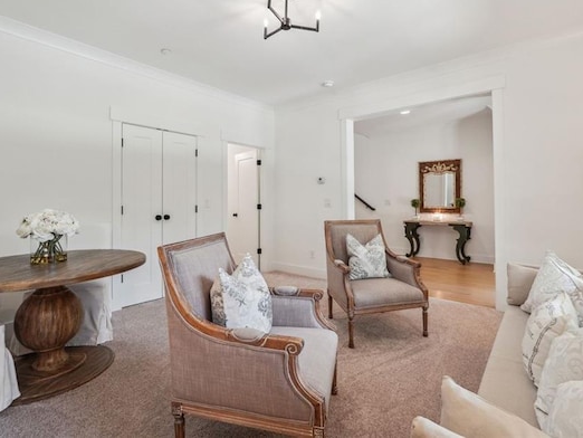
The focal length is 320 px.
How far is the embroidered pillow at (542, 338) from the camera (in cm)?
121.3
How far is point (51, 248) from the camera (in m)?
2.256
